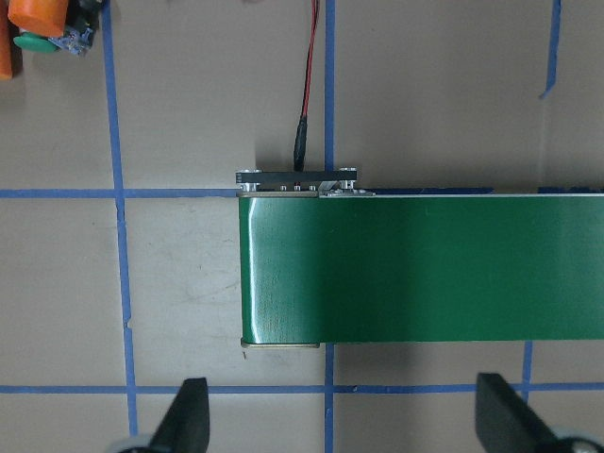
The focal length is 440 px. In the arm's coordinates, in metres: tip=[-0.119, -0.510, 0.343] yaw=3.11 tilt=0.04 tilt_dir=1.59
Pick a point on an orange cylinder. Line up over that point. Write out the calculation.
Orange cylinder: pixel (41, 18)
Going straight down, the gripper lands at: (316, 245)
Offset right in the image ≈ -0.259 m
Offset up in the image ≈ 0.221 m
Image right, in the arm's axes = (cos(yaw), sin(yaw)) = (cos(3.11), sin(3.11)) = (-1.000, 0.032)
Image up, in the arm's axes = (-sin(yaw), cos(yaw)) = (-0.032, -1.000)
Move = offset right · image right + offset up · image up = -0.259 · (-1.000, 0.032) + 0.221 · (-0.032, -1.000) = (0.252, -0.229) m
Target = tip + move = (-0.119, -0.510) + (0.252, -0.229) = (0.133, -0.739) m
Distance to move = √(0.252² + (-0.229)²) = 0.341 m
Lined up before moving (within 0.02 m)? 0.341 ≥ 0.02, so no
